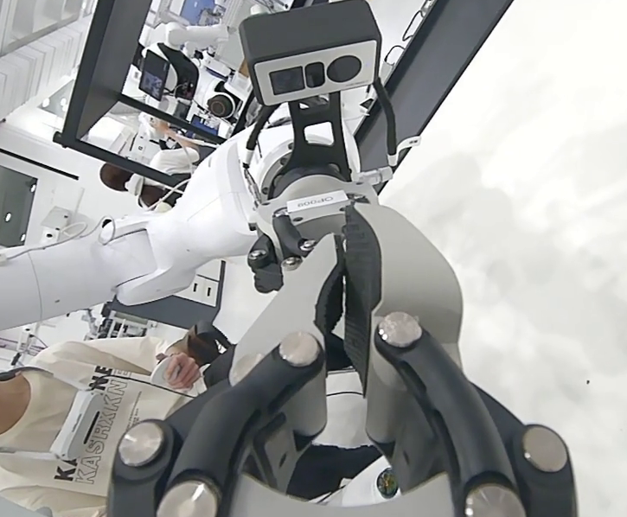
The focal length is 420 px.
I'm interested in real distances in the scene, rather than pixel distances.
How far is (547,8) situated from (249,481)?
1.560ft

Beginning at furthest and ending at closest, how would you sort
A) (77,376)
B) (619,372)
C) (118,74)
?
1. (77,376)
2. (118,74)
3. (619,372)

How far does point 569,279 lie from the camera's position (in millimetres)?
278

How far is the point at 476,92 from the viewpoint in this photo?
432mm

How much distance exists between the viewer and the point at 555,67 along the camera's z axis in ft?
1.11

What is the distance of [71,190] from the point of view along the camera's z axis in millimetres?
4281

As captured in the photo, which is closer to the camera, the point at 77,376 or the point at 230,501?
the point at 230,501

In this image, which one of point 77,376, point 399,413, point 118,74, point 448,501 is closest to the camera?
point 448,501

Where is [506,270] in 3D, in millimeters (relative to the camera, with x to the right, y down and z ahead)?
(154, 15, 332)

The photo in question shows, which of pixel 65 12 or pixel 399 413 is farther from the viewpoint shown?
pixel 65 12

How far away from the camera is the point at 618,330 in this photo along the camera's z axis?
24.0 centimetres

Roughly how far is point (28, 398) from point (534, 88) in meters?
1.14

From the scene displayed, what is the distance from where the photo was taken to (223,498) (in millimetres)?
65

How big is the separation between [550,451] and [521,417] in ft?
0.84

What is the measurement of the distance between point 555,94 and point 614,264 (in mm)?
167

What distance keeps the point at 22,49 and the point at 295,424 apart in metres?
5.26

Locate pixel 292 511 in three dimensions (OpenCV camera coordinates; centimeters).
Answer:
(-0.3, 3.7, 6.4)

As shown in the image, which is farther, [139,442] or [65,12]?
[65,12]

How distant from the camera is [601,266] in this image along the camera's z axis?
10.22 inches

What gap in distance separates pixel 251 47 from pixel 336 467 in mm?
821

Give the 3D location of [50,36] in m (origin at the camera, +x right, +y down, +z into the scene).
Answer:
(-2.803, -2.287, 4.350)

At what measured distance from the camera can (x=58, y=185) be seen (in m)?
4.26

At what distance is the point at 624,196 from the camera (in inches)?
10.09
